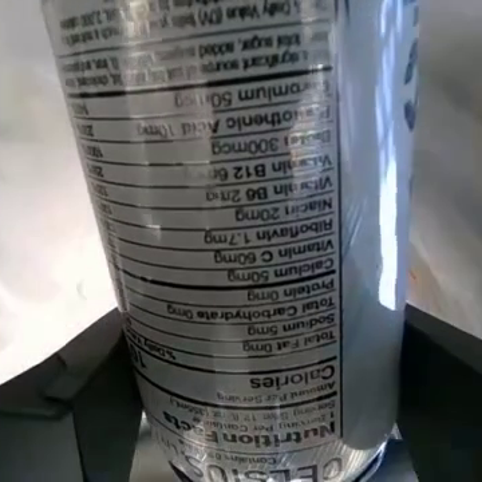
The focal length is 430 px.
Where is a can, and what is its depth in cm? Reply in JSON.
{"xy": [240, 98], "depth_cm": 5.5}
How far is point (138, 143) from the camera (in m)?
0.06
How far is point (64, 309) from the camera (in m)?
0.31
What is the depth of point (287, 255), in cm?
6.3
